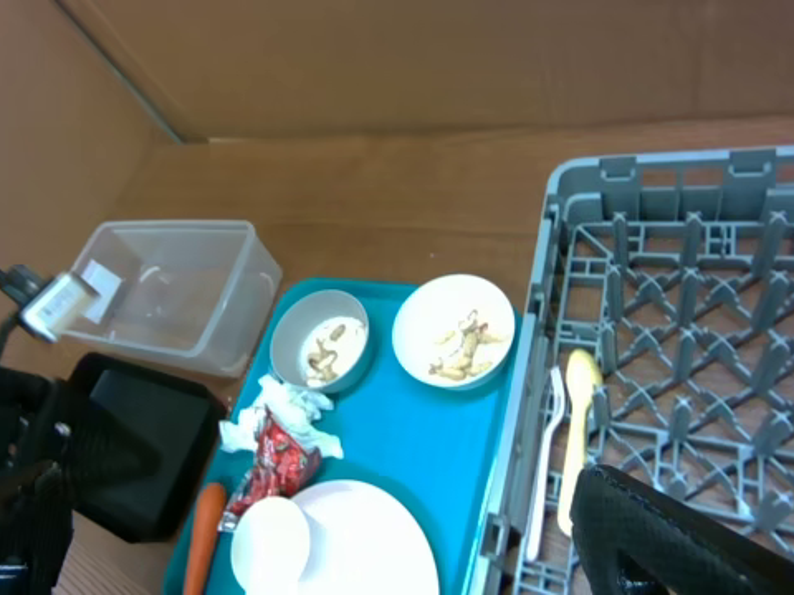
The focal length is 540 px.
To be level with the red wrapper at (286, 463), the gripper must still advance 33 centimeters.
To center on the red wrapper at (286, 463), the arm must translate left.
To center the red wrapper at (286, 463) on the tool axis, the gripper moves 4 centimeters to the left and 29 centimeters down.
